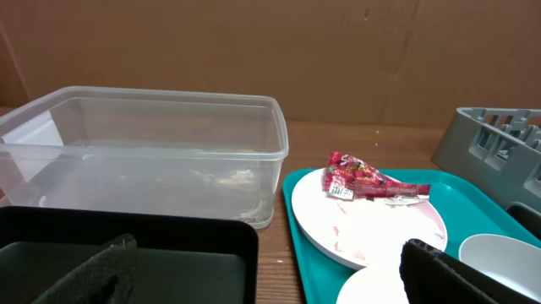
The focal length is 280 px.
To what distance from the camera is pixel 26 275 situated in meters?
0.25

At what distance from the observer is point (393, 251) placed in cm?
30.2

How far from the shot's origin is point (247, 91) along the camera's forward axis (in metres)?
0.58

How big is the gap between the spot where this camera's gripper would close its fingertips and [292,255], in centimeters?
22.2

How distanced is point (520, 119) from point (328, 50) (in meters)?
0.38

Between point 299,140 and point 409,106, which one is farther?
point 409,106

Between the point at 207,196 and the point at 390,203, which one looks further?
the point at 390,203

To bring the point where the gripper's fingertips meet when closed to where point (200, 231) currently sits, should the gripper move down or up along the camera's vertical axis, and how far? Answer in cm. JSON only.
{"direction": "down", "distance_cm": 4.7}

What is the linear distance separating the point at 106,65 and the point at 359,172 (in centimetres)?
51.1

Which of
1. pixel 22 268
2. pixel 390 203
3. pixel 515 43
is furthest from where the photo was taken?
pixel 515 43

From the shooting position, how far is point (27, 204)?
0.30 meters

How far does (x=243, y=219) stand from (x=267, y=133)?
153mm

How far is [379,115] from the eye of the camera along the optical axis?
2.081ft

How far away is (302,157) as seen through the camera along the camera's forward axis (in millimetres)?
484

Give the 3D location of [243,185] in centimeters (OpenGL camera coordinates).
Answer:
(-3.0, -3.6, -30.0)

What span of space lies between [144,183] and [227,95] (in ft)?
0.65

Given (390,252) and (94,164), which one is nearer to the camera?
(94,164)

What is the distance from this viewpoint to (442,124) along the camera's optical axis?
0.66 metres

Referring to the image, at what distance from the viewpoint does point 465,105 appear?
0.64 m

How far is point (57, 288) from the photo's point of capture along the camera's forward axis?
2.38 inches

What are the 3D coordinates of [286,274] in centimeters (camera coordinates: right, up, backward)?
(1.6, -12.5, -27.9)

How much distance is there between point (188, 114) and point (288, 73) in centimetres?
23.6

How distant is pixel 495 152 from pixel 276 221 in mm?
342

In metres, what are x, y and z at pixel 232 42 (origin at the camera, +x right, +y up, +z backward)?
(-0.074, 0.212, -0.526)

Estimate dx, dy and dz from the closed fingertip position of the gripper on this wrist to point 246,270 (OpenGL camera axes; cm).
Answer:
(-2.4, -8.5, -18.0)

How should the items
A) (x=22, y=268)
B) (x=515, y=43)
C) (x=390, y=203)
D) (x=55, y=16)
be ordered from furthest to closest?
(x=515, y=43), (x=55, y=16), (x=390, y=203), (x=22, y=268)

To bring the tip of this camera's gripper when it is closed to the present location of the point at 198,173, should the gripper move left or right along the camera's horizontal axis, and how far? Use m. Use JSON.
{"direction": "left", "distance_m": 0.074}
